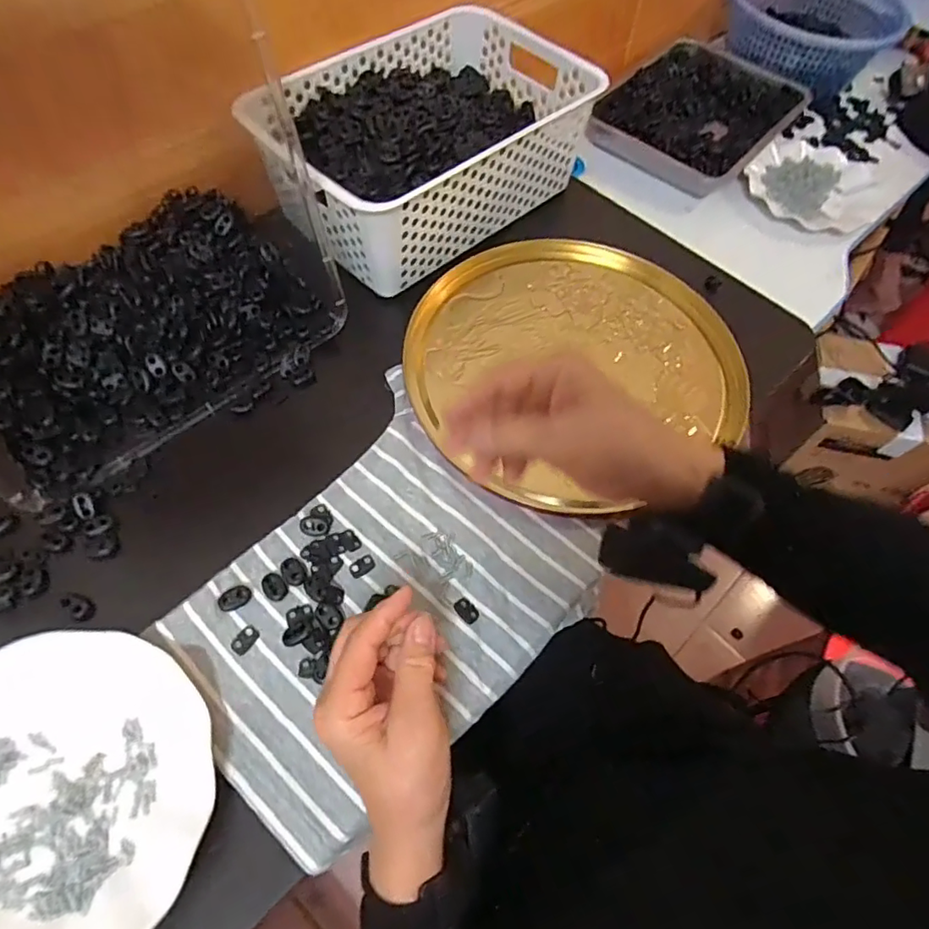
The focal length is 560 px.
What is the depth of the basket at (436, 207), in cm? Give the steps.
Edges: (327, 246), (604, 71)
Real size ≈ 32.8 cm
Size in pixels = sqrt((604 - 327)^2 + (246 - 71)^2) = 328 px
Distance = focal length * real size / size in pixels = 560 * 32.8 / 328 = 56.0 cm
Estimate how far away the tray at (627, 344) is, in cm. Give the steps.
Edges: (402, 377), (749, 377)
Real size ≈ 31.1 cm
Size in pixels = 749 - 402 = 347 px
Distance = focal length * real size / size in pixels = 560 * 31.1 / 347 = 50.2 cm
